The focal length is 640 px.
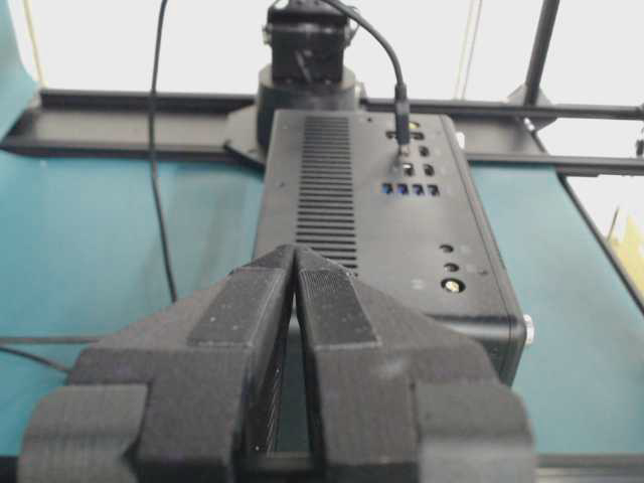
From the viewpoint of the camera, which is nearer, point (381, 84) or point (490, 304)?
point (490, 304)

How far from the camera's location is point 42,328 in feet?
1.690

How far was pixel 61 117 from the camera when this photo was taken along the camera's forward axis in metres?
0.831

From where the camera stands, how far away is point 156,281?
22.10 inches

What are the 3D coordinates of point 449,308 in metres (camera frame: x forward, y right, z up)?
(0.263, 0.057, -0.029)

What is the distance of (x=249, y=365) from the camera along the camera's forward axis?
0.067 metres

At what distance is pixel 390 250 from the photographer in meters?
0.300

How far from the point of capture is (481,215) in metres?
0.324

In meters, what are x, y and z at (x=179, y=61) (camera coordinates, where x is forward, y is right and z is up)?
(1.019, -0.207, 0.280)

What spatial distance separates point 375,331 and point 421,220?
0.828 ft

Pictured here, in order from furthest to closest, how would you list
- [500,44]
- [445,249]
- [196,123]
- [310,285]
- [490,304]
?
[500,44], [196,123], [445,249], [490,304], [310,285]

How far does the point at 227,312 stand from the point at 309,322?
1.1 centimetres

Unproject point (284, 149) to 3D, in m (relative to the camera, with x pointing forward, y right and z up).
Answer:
(0.395, -0.016, 0.054)

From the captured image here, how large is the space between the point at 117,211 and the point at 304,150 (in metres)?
0.326

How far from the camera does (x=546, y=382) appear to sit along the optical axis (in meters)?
0.475

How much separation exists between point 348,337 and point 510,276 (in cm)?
53.8

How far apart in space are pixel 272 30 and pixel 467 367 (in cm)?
60.0

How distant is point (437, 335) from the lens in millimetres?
71

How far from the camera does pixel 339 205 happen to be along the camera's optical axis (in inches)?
13.20

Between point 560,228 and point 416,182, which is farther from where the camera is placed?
point 560,228

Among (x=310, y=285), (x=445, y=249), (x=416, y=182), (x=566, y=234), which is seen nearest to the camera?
(x=310, y=285)

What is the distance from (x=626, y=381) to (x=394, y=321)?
1.536 feet

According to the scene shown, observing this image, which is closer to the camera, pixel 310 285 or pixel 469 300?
pixel 310 285
